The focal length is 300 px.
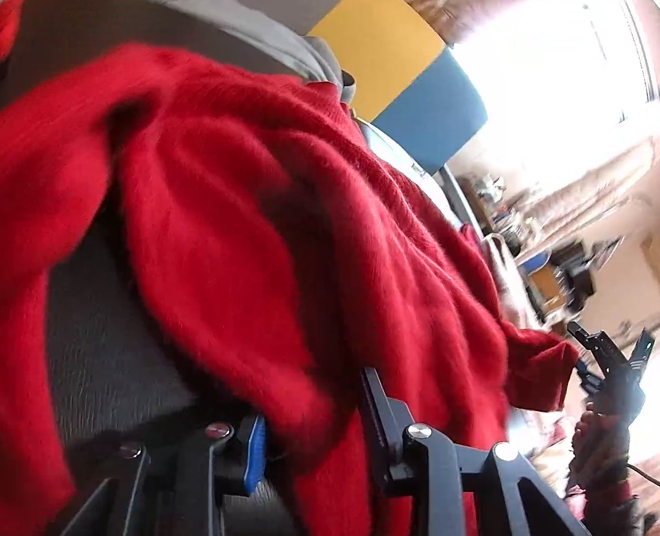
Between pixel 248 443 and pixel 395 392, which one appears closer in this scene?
pixel 248 443

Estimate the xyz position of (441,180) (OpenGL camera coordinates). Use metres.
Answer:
(0.488, 0.392, -1.201)

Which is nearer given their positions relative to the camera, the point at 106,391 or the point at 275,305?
the point at 106,391

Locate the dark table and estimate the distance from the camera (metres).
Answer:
[103,344], 0.079 metres

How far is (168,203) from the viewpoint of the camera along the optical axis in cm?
10.5

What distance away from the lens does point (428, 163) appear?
3.693ft

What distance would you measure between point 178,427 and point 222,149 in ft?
0.393

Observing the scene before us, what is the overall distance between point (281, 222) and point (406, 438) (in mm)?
102

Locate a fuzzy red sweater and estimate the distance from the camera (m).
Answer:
(238,210), 0.121 m

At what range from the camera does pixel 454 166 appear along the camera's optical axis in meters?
1.483

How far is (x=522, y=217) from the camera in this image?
1467 mm

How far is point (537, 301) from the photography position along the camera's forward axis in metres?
1.673

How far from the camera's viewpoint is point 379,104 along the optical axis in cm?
92.7

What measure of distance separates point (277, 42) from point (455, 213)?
0.864 meters

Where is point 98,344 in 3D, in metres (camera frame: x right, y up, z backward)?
(-0.081, -0.025, -0.077)

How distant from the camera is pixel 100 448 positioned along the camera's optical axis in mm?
59

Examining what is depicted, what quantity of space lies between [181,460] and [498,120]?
5.771 ft

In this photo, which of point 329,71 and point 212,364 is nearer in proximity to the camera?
point 212,364

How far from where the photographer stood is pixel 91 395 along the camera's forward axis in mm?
67
